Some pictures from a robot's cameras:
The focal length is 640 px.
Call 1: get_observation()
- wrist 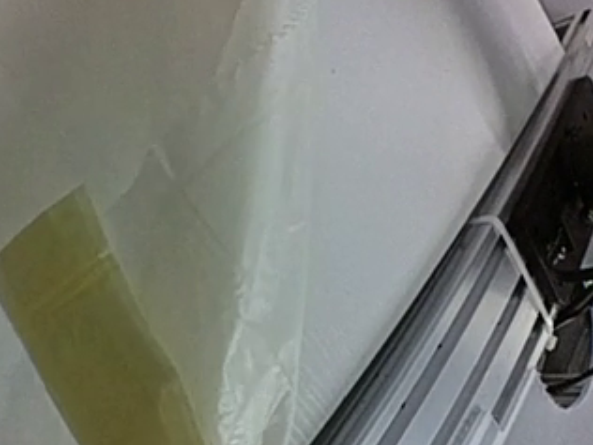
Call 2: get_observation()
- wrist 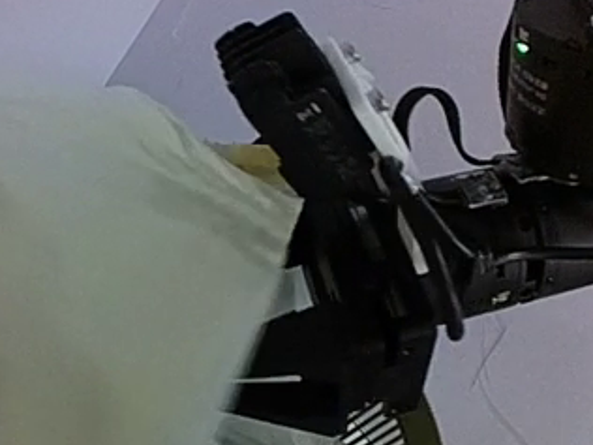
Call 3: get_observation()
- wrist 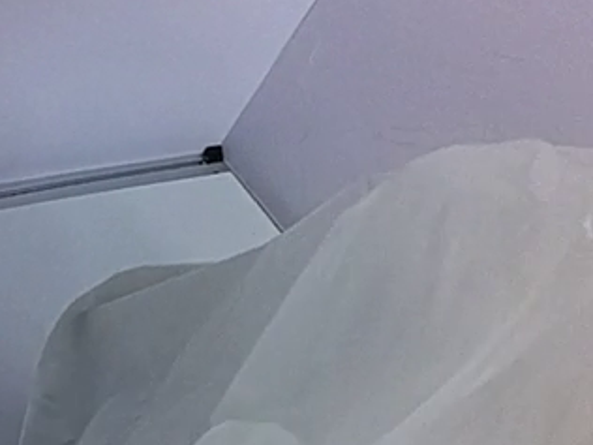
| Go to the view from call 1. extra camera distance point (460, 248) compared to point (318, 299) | 6.7 cm |
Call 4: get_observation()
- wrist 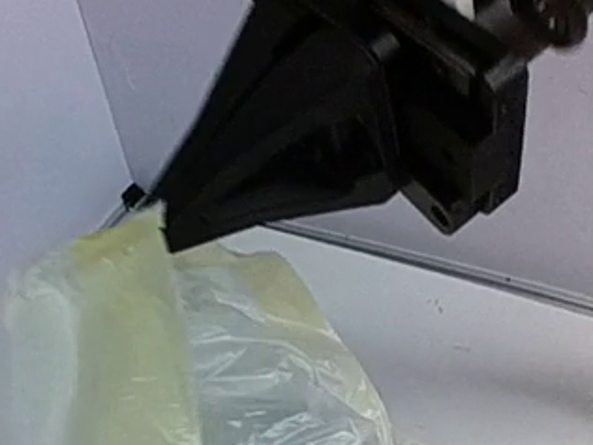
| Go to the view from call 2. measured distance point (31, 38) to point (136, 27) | 19.0 cm |
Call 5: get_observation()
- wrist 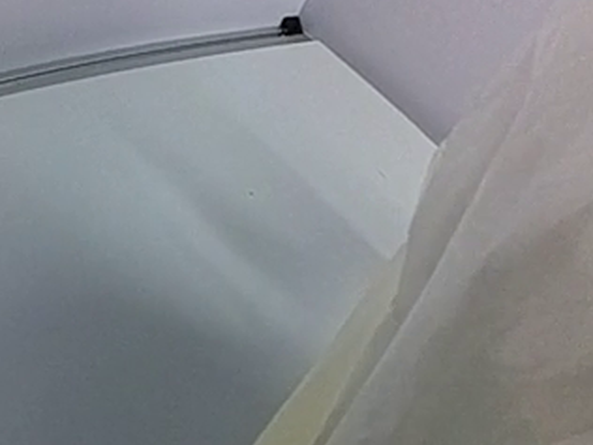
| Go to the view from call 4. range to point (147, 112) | 80.8 cm |
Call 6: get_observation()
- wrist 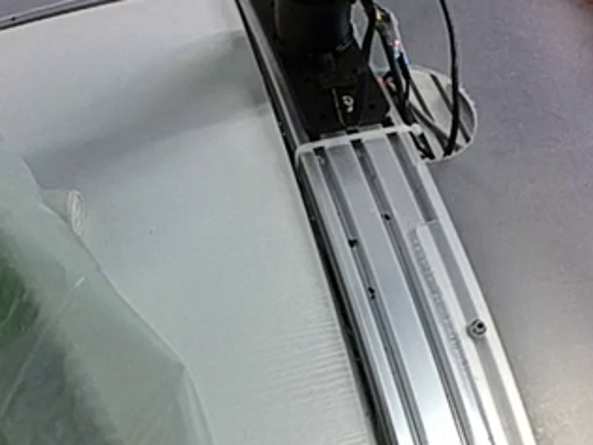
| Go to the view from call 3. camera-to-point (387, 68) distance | 77.5 cm |
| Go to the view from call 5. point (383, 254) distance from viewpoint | 52.7 cm |
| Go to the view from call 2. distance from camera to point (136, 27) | 86.0 cm |
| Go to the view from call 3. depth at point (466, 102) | 72.5 cm |
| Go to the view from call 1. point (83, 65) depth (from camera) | 21.2 cm |
